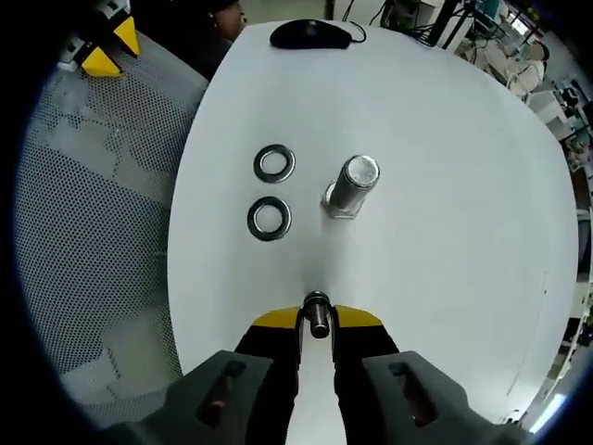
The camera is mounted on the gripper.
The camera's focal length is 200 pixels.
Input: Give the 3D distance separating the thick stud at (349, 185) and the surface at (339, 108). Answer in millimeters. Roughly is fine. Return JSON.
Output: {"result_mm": 121}
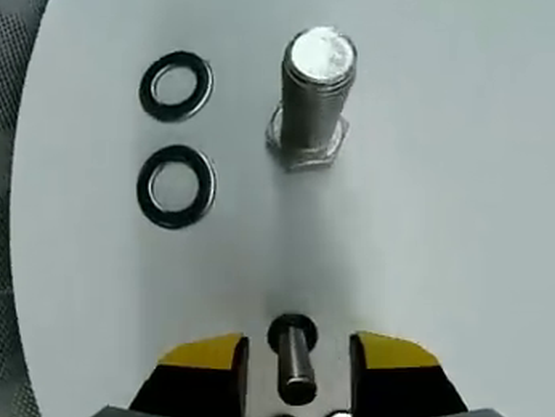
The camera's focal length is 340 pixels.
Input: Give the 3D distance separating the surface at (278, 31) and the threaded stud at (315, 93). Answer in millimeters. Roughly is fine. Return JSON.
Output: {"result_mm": 91}
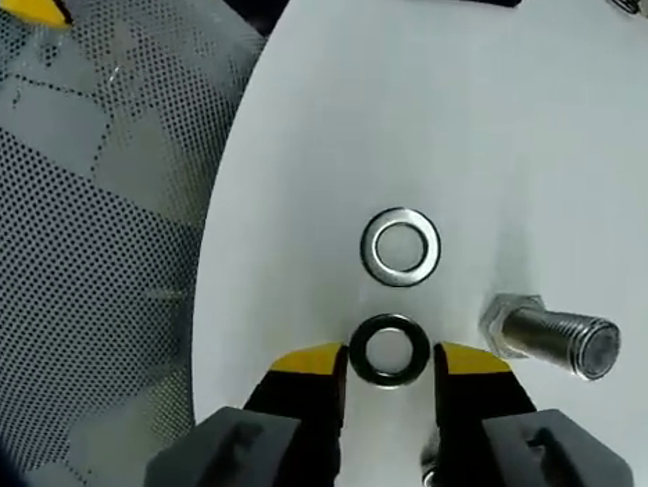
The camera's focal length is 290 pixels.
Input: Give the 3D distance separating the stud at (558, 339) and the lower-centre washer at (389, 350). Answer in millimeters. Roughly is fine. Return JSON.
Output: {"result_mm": 75}
